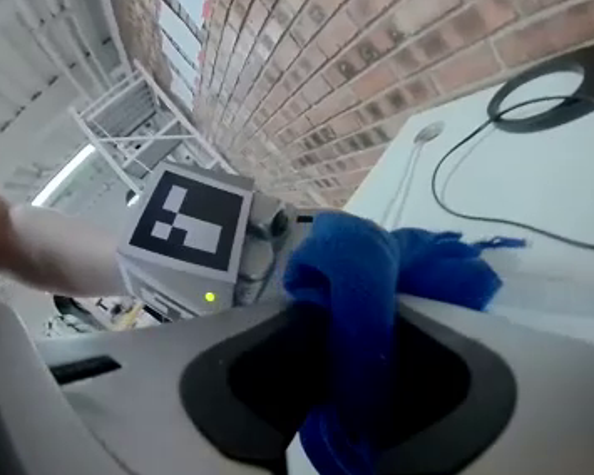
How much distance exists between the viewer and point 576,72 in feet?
0.439

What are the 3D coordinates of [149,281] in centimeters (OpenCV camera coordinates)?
(-7.1, 2.4, 12.3)

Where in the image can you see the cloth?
(360, 271)

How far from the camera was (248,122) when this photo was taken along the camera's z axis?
1044 millimetres

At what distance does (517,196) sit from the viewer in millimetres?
157

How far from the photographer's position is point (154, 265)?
0.125 m

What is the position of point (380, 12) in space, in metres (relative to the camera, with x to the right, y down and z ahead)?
(0.122, -0.360, 0.285)

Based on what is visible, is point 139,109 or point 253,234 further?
point 139,109

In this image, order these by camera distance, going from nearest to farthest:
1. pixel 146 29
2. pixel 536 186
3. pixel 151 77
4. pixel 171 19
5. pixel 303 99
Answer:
pixel 536 186 < pixel 303 99 < pixel 171 19 < pixel 146 29 < pixel 151 77

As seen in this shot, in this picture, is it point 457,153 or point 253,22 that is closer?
point 457,153

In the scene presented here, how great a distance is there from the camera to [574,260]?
10.1 cm

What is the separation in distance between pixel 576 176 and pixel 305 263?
20.9cm

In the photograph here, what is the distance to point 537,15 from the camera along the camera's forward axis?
13.6 centimetres

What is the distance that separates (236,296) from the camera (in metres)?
0.156

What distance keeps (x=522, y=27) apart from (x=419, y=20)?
0.159m

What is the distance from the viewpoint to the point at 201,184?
15.3 cm

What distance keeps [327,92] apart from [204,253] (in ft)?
1.831

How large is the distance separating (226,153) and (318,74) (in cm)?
135.0
